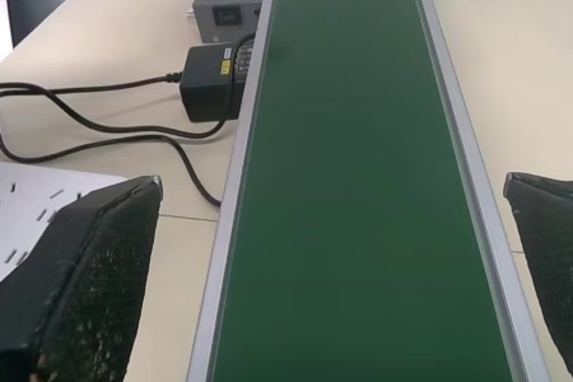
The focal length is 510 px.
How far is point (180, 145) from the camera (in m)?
0.324
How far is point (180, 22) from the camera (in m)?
0.447
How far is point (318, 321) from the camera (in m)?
0.146
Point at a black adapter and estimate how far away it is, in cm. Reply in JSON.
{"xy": [214, 74], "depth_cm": 32.6}
